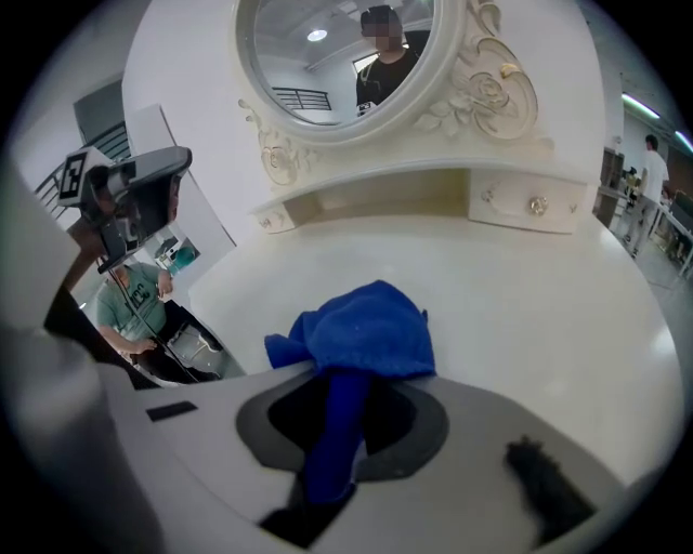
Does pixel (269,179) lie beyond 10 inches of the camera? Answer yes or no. Yes
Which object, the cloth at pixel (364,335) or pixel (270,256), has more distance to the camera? Pixel (270,256)
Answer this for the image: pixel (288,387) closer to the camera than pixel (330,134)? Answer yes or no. Yes
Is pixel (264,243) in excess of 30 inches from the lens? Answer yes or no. No
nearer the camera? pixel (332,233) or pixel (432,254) Pixel (432,254)
